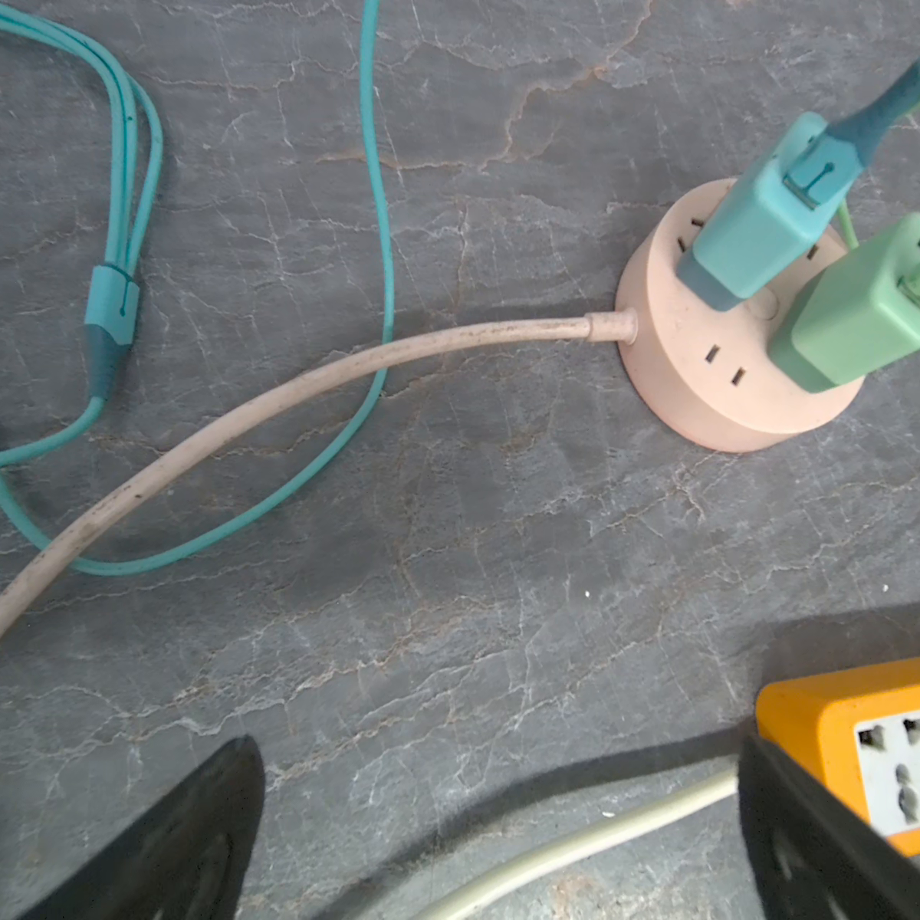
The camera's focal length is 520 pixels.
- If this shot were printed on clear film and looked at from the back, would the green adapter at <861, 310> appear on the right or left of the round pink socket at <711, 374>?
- left
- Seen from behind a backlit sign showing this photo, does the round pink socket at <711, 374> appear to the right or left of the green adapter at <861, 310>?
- right
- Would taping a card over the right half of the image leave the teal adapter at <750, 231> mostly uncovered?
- no
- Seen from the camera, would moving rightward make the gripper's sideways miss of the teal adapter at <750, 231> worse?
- no
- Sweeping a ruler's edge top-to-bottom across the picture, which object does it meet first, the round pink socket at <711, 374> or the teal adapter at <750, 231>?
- the teal adapter
